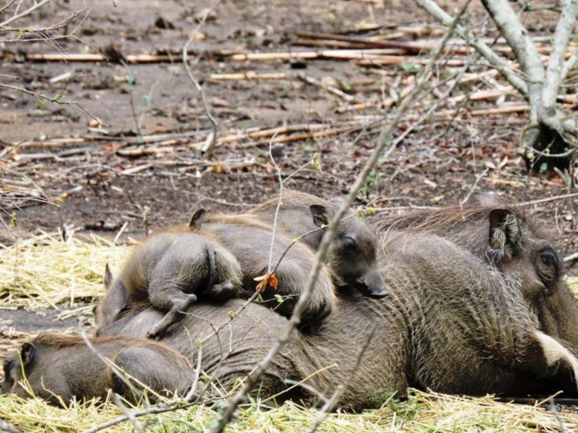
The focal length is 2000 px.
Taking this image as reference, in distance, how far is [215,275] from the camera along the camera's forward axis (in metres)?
8.33

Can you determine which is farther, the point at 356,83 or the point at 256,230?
the point at 356,83

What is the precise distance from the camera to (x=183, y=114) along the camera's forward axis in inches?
805

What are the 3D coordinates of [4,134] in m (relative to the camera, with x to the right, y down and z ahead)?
(-2.63, -0.76, 18.46)

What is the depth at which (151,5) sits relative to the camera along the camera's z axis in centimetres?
2937

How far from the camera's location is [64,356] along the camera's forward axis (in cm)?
813

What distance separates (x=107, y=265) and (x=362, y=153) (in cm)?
877

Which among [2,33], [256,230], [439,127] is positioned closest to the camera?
[256,230]

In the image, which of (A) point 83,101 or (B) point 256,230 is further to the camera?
(A) point 83,101

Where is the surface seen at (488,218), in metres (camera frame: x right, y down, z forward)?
(0.98, 0.01, 9.83)

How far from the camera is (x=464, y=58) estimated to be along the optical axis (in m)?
23.1

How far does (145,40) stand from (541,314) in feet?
52.9

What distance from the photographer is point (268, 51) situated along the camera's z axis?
82.7 feet

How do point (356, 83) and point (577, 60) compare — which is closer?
point (577, 60)

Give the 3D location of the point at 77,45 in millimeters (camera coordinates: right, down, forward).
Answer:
(-2616, -2119, 24682)

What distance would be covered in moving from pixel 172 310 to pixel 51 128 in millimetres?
11400

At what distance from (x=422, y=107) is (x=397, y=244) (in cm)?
1052

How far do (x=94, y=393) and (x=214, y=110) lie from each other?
42.6 ft

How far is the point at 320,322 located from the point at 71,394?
137cm

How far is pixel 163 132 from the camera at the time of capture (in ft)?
63.1

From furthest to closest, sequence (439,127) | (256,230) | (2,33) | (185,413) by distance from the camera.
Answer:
(2,33) → (439,127) → (256,230) → (185,413)

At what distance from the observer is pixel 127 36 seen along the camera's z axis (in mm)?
25214

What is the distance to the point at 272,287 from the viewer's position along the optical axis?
27.5ft
